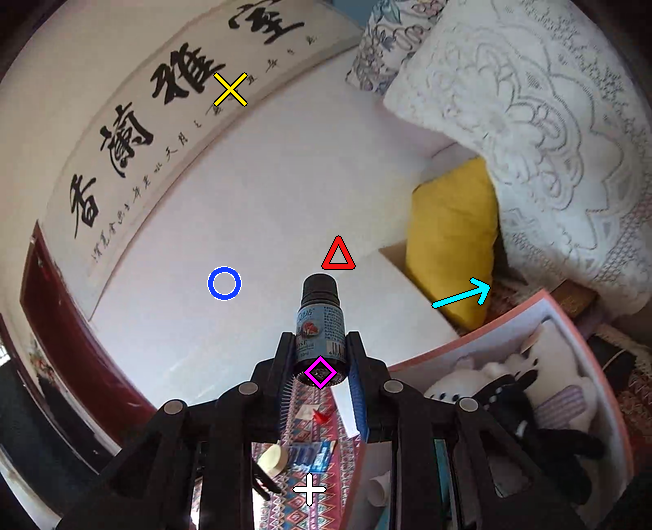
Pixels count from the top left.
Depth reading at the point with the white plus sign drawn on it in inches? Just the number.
18.1
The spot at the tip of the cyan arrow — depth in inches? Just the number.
21.3
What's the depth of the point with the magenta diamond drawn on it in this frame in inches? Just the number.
3.9
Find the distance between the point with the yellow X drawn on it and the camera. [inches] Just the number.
28.4
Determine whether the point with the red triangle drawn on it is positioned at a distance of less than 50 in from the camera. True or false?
true
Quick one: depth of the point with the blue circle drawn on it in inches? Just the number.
34.2
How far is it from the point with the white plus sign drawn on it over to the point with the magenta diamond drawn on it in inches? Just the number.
20.2
